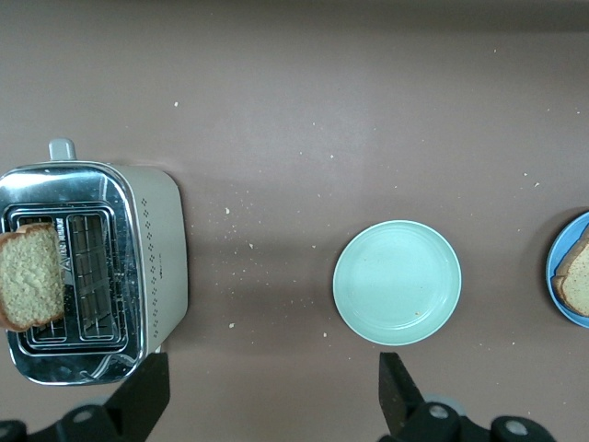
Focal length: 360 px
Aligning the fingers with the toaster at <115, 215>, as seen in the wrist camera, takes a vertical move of 5.3 centimetres up.
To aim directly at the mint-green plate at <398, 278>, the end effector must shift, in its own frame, down.
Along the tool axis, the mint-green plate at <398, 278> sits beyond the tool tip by 39.6 centimetres.
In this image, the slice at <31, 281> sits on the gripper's left.
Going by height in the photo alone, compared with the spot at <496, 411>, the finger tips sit higher.
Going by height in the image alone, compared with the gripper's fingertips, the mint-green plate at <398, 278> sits higher.
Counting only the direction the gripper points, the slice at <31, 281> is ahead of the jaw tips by 20.0 centimetres.
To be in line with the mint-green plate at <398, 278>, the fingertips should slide 16.9 centimetres to the right.
